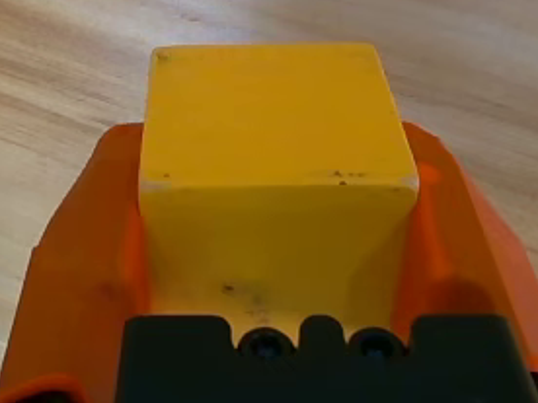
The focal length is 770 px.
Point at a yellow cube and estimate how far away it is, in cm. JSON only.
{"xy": [279, 187], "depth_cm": 11.6}
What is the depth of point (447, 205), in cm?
11.6
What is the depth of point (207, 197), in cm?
11.7
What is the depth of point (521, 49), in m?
0.217
